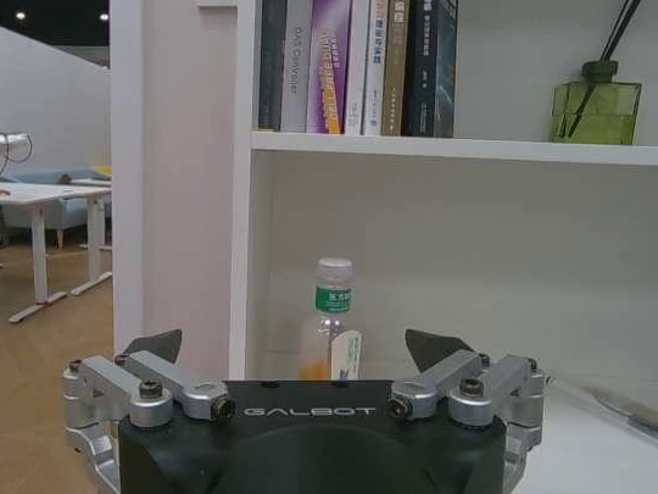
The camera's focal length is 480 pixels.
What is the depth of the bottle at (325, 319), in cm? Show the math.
Real span ≈ 4.2 cm
Opposite edges: (311, 316), (346, 325)
Span in pixels = √((346 − 311)² + (325 − 316)²) = 36 px
Depth = focal length × real span / span in pixels = 480 × 4.2 / 36 = 56.0 cm
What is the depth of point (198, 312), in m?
0.800
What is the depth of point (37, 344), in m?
2.576
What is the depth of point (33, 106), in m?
5.271
